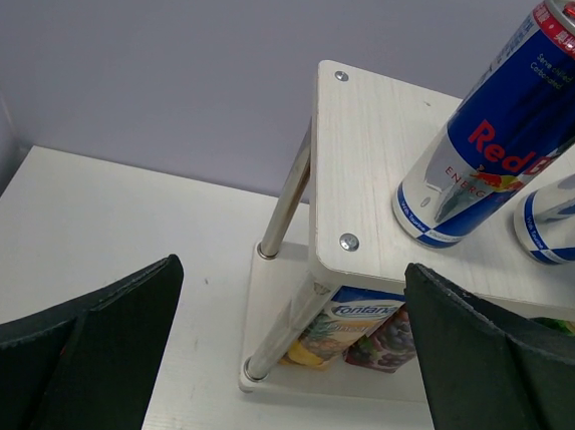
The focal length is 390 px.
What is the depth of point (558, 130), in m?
0.163
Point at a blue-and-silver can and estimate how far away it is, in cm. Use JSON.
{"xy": [560, 74], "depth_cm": 14.9}
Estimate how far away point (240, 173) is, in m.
0.642
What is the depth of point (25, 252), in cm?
50.3
